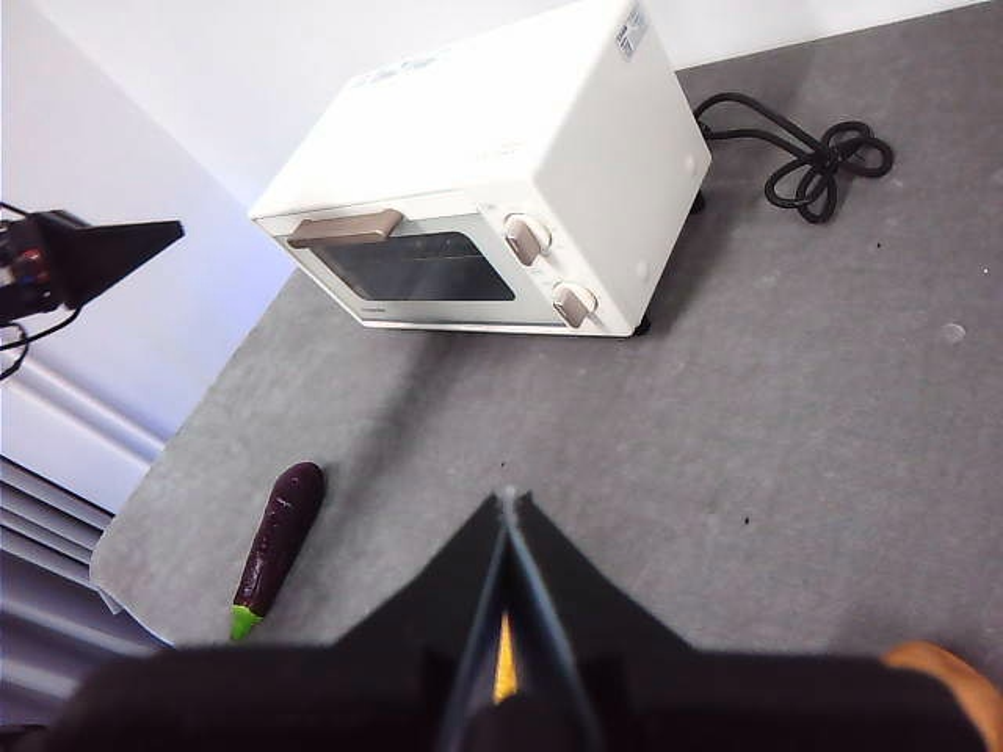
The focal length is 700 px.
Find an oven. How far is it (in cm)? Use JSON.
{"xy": [502, 188], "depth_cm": 46.1}
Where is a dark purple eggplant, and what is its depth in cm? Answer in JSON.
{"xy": [278, 541], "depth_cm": 64.7}
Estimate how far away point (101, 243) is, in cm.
47.1
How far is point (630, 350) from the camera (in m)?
0.60
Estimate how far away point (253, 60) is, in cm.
108.5
